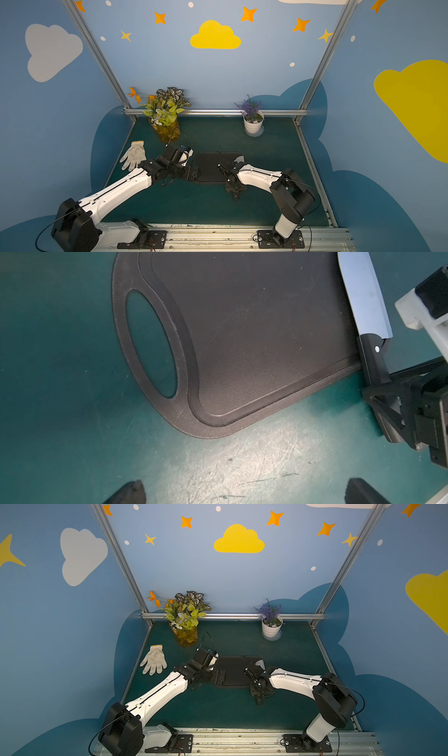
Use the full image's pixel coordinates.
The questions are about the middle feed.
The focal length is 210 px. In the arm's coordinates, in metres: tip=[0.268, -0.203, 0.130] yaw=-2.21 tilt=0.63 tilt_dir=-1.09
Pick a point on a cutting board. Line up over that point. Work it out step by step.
Cutting board: at (242, 308)
Going straight down, the gripper lands at: (211, 424)
Offset right in the image ≈ 0.031 m
Offset up in the image ≈ 0.110 m
Image right, in the arm's axes = (cos(yaw), sin(yaw)) = (cos(-2.21), sin(-2.21)) = (-0.597, -0.803)
Image up, in the arm's axes = (-sin(yaw), cos(yaw)) = (0.803, -0.597)
Move = offset right × image right + offset up × image up = 0.031 × (-0.597, -0.803) + 0.110 × (0.803, -0.597) = (0.070, -0.091) m
New position = tip + move = (0.268, -0.203) + (0.070, -0.091) = (0.338, -0.294) m
Distance to move = √(0.070² + (-0.091)²) = 0.115 m
Already lined up (within 0.02 m)? 0.115 ≥ 0.02, so no
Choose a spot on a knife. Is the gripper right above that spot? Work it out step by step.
Knife: at (362, 282)
Going straight down, the gripper lands at: (211, 424)
Offset right in the image ≈ 0.183 m
Offset up in the image ≈ 0.152 m
Image right, in the arm's axes = (cos(yaw), sin(yaw)) = (cos(-2.21), sin(-2.21)) = (-0.597, -0.803)
Image up, in the arm's axes = (-sin(yaw), cos(yaw)) = (0.803, -0.597)
Move = offset right × image right + offset up × image up = 0.183 × (-0.597, -0.803) + 0.152 × (0.803, -0.597) = (0.013, -0.238) m
New position = tip + move = (0.268, -0.203) + (0.013, -0.238) = (0.281, -0.441) m
Distance to move = √(0.013² + (-0.238)²) = 0.238 m
Lined up (within 0.02 m)? 0.238 ≥ 0.02, so no
